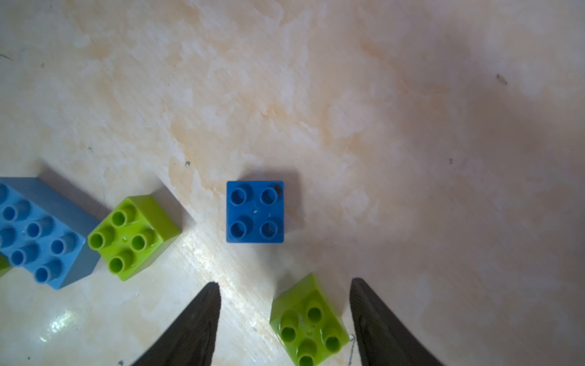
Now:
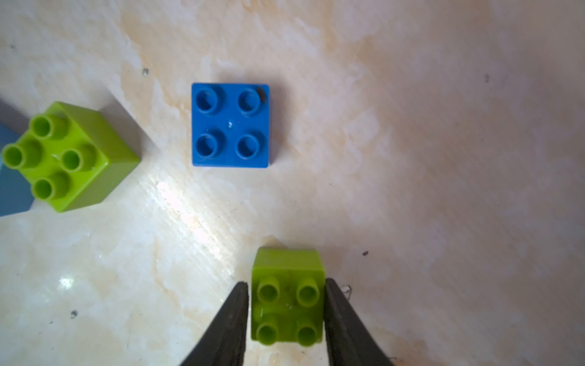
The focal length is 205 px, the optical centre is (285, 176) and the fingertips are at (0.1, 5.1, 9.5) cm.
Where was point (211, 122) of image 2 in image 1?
[242, 211]
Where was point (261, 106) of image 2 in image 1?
[278, 198]
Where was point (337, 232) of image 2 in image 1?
[340, 288]
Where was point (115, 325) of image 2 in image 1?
out of view
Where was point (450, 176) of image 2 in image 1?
[429, 238]
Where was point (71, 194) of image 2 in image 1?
[133, 266]
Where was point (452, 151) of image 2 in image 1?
[428, 218]
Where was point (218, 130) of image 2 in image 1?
[246, 216]
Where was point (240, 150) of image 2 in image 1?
[263, 232]
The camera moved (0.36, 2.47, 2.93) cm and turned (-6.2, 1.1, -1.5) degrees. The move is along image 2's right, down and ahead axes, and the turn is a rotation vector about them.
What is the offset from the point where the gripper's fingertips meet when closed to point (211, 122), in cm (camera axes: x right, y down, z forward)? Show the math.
In image 1: (242, 211)
Lens distortion: small, but non-square pixels can throw off triangulation
Estimated depth ≈ 8.4 cm
Right of the camera ≈ -3.0 cm
Down from the camera ≈ -2.0 cm
From the fingertips = (right, down, depth) − fingertips = (-3.0, -2.0, 8.4) − (0.1, 5.1, 9.5) = (-3.1, -7.1, -1.1) cm
Would the fingertips close on that exact spot? no
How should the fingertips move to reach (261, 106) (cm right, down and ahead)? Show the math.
In image 1: (278, 198)
Lens distortion: small, but non-square pixels can throw off triangulation
Estimated depth ≈ 8.4 cm
Right of the camera ≈ -1.0 cm
Down from the camera ≈ -2.7 cm
From the fingertips = (right, down, depth) − fingertips = (-1.0, -2.7, 8.4) − (0.1, 5.1, 9.5) = (-1.1, -7.8, -1.1) cm
Would the fingertips close on that exact spot? no
